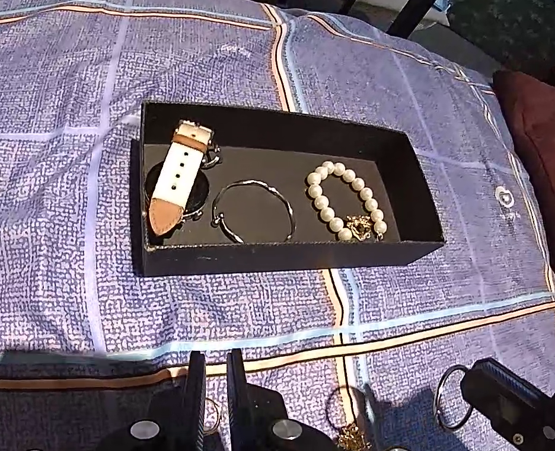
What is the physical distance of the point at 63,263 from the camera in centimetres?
17.0

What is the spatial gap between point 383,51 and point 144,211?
36.3cm

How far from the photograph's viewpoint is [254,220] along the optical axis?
9.24 inches

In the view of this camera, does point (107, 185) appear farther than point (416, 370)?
No

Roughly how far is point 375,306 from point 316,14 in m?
0.300

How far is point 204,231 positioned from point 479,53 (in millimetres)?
2562

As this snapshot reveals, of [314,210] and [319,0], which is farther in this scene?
[319,0]

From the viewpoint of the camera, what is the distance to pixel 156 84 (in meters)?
0.243

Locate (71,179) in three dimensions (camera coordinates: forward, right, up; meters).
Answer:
(0.190, -0.120, 0.030)

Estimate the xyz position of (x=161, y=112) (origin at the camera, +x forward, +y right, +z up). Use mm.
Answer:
(205, -67, 70)

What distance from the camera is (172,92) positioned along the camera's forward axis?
24.7cm

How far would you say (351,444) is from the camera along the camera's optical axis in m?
0.189

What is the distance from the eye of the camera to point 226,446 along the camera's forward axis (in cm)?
16.3

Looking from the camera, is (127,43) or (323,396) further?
(127,43)

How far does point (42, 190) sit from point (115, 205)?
0.047m

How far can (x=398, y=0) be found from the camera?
97.5cm

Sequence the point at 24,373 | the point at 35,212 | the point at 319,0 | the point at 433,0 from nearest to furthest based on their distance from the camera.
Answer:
1. the point at 24,373
2. the point at 35,212
3. the point at 433,0
4. the point at 319,0

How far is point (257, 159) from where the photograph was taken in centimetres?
25.7

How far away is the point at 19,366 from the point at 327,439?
0.157 meters

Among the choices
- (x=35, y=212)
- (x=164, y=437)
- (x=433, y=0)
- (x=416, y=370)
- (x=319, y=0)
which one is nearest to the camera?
(x=164, y=437)

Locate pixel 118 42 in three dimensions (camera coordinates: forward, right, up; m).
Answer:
(0.261, -0.126, 0.161)

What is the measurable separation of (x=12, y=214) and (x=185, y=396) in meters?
0.160

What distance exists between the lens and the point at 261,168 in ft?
0.838
